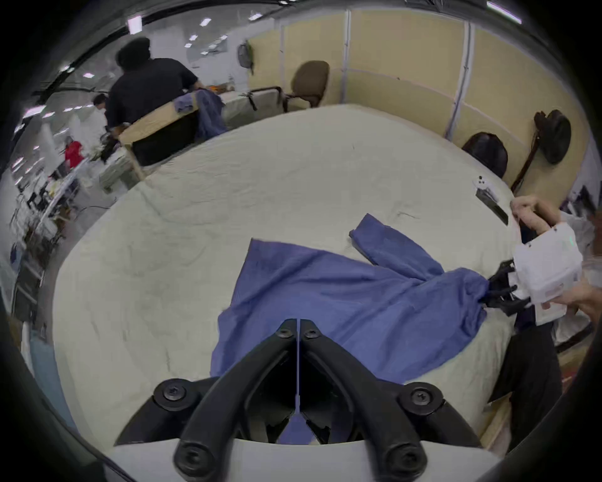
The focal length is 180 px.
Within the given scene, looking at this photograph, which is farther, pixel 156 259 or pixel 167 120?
pixel 167 120

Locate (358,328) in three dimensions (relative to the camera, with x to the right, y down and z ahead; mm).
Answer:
(78, 118, 216)

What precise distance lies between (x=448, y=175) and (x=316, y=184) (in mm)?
474

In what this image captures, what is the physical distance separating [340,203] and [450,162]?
1.894 feet

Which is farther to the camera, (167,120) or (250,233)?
(167,120)

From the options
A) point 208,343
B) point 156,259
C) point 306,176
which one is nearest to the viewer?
point 208,343

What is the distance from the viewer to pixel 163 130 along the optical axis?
1.829 ft

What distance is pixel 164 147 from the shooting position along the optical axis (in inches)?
25.00

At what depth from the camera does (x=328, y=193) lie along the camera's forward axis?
0.386 metres

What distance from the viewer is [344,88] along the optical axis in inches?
46.48

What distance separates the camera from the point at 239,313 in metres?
0.237

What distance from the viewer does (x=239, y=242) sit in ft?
1.045

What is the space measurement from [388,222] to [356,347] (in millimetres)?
245

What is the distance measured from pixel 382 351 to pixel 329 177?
380 mm

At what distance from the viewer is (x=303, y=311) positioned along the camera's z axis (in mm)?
239

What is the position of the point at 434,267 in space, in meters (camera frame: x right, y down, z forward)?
(0.231, 0.044, 0.251)

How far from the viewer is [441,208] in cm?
35.5

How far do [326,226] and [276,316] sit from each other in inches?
7.24

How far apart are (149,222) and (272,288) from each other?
0.401m

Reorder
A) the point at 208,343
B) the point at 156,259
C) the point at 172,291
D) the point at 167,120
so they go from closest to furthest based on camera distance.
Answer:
the point at 208,343, the point at 172,291, the point at 156,259, the point at 167,120

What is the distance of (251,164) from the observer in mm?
474

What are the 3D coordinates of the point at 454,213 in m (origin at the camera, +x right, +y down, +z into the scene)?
(0.397, -0.073, 0.346)

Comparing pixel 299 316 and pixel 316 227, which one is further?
pixel 316 227
